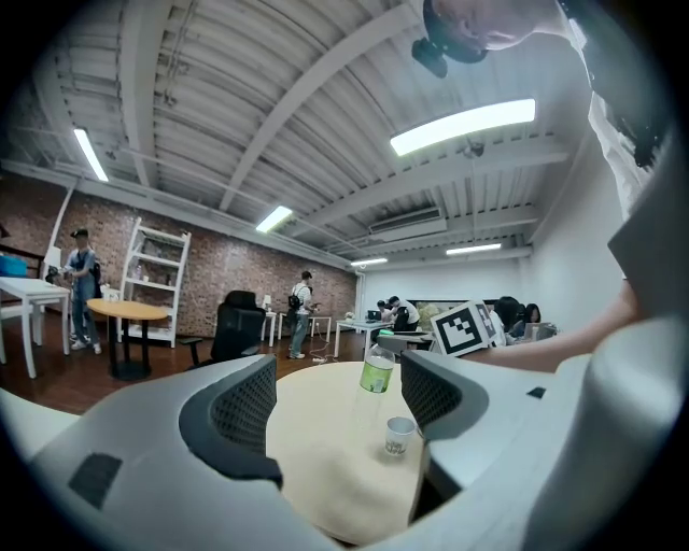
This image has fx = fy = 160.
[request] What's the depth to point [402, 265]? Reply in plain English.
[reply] Point [402, 265] appears at a camera distance of 551.6 cm.
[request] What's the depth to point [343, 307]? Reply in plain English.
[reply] Point [343, 307] appears at a camera distance of 646.6 cm.
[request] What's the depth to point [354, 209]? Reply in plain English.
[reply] Point [354, 209] appears at a camera distance of 273.1 cm.
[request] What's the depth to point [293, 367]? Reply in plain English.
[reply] Point [293, 367] appears at a camera distance of 253.3 cm.
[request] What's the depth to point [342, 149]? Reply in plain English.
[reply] Point [342, 149] appears at a camera distance of 184.7 cm.
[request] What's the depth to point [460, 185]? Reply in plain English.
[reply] Point [460, 185] appears at a camera distance of 220.0 cm.
